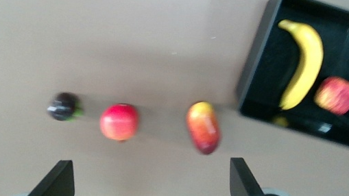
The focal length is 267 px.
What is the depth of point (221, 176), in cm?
64.5
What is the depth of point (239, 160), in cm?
14.2
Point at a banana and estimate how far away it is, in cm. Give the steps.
Pixel: (303, 63)
Opposite edges: (300, 22), (301, 100)
Apparent size = sqrt((301 - 300)^2 + (100 - 22)^2) = 78 px
Physical size ≈ 16.2 cm
Depth = focal length * physical size / apparent size = 267 * 16.2 / 78 = 55.5 cm
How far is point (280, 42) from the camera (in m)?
0.57
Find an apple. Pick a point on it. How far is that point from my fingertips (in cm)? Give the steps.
Where the fingertips would meet: pixel (153, 165), depth ≈ 16.4 cm
Apple: pixel (336, 96), depth ≈ 53.3 cm
Ahead = object depth - fingertip depth = 53.3 - 16.4 = 36.9 cm
Right of the fingertips ≈ 34.6 cm
Down from the fingertips ≈ 0.2 cm
Total distance = sqrt(ahead^2 + right^2 + down^2) = sqrt(36.9^2 + 34.6^2 + 0.2^2) = 50.6 cm
